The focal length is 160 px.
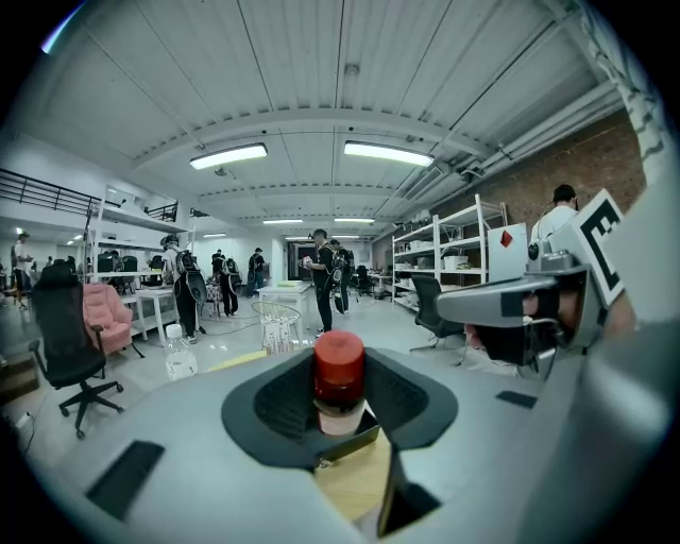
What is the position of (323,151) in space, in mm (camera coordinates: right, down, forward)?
(-240, -1866, 2152)

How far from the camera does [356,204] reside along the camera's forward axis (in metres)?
4.26

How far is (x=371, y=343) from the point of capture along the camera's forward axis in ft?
6.94

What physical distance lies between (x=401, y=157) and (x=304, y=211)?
137.25 inches

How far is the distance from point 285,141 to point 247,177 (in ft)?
4.40

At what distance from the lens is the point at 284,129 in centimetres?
161.4

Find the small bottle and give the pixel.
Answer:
(340,373)

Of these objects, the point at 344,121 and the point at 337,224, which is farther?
the point at 337,224

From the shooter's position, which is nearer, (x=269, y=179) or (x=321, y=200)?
(x=269, y=179)

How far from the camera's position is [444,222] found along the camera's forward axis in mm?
2358

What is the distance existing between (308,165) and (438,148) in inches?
83.47

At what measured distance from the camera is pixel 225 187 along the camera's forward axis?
113.72 inches

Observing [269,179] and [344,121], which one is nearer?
[344,121]

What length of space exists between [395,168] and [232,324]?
4.15 metres

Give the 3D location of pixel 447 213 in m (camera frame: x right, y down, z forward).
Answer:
(2.287, -1.217, 2.880)

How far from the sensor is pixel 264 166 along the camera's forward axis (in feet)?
7.86

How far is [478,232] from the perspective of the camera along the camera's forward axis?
214.6cm

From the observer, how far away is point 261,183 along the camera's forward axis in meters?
2.98
